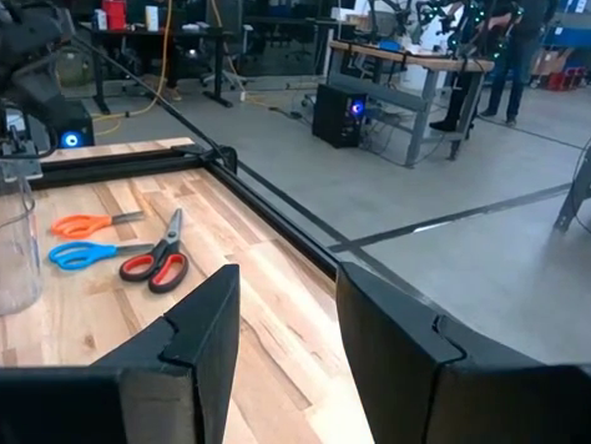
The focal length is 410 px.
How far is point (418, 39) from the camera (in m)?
3.28
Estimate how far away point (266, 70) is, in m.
5.33
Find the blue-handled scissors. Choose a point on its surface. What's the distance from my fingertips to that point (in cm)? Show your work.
Where the fingertips would meet: pixel (297, 288), depth ≈ 10.9 cm
Blue-handled scissors: pixel (74, 255), depth ≈ 49.5 cm
Forward = object depth − fingertip depth = 49.5 − 10.9 = 38.6 cm
Right of the fingertips ≈ -23.5 cm
Down from the fingertips ≈ 2.6 cm
Straight-line distance = √(forward² + right² + down²) = √(38.6² + (-23.5)² + 2.6²) = 45.3 cm
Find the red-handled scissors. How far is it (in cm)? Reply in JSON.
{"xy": [158, 267], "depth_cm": 48.0}
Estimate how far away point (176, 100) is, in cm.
475.1
